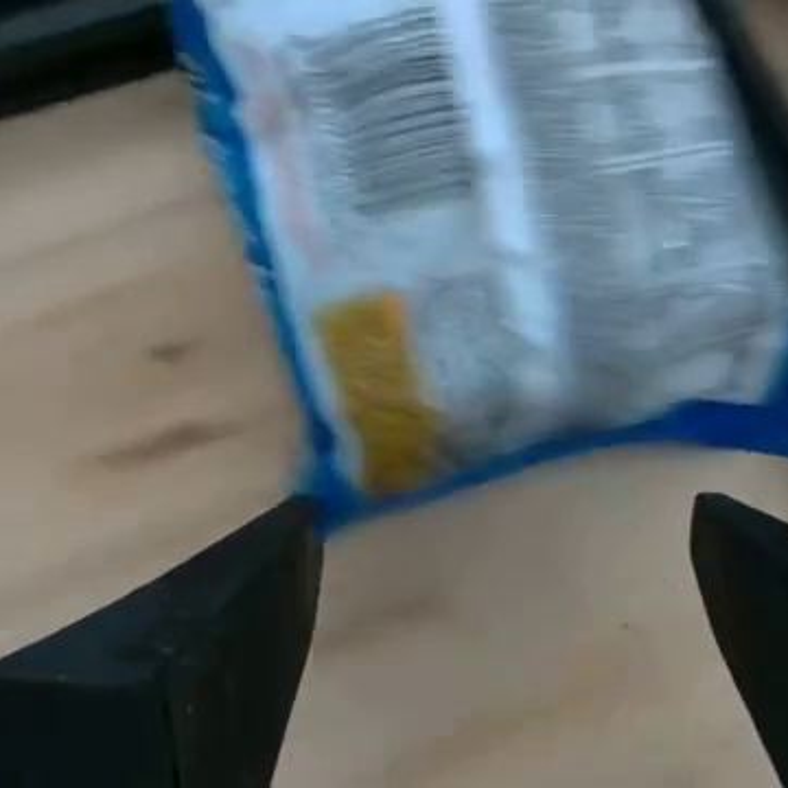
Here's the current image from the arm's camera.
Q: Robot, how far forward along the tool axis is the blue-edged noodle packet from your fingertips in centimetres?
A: About 3.4 cm
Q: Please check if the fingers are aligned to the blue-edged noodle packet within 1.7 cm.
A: No
